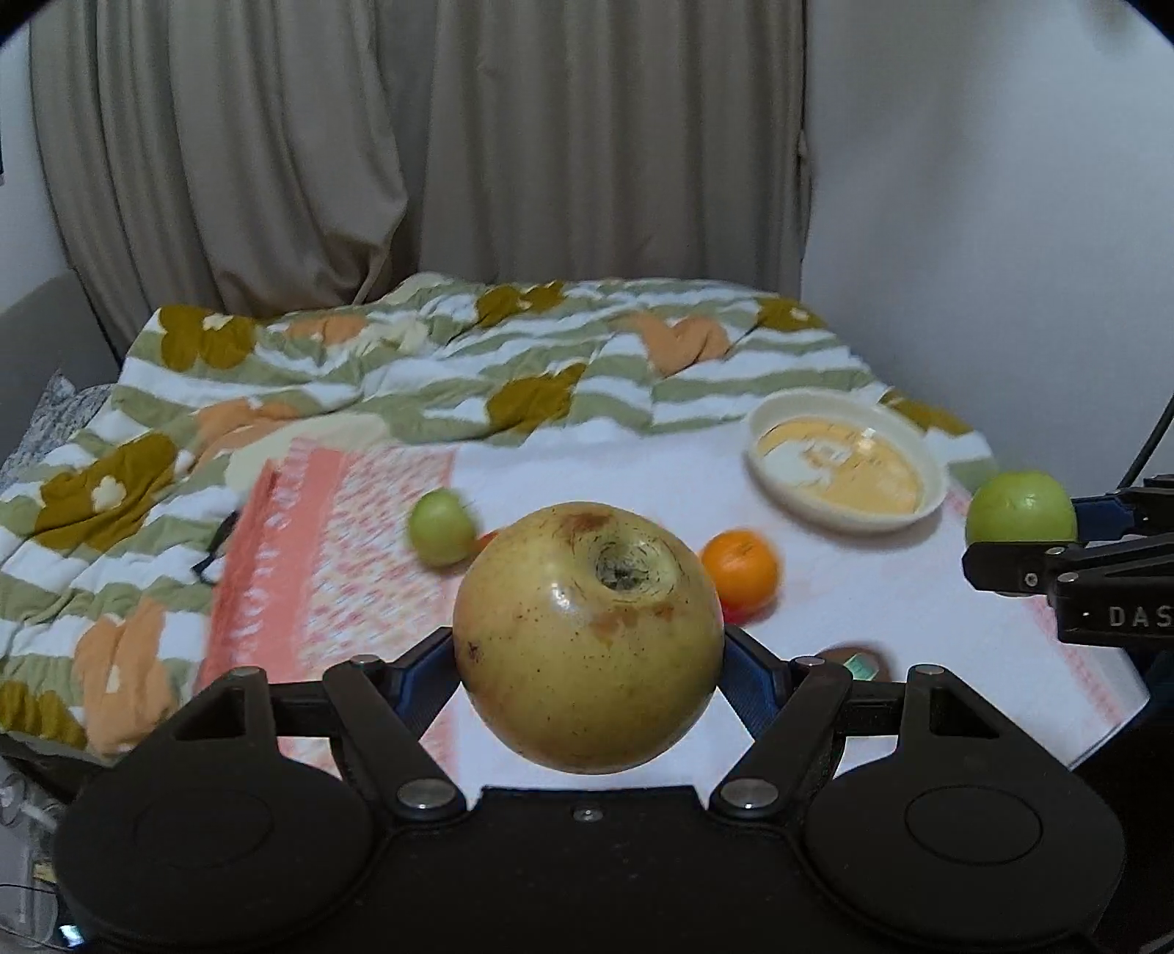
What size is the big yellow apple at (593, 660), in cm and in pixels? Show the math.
True span ~ 6.4 cm
Endpoints: (561, 504), (616, 772)
Apparent span = sqrt((616 - 561)**2 + (772 - 504)**2) = 274 px
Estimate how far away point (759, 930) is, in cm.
3.9
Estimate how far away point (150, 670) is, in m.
0.51
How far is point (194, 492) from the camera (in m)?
0.71
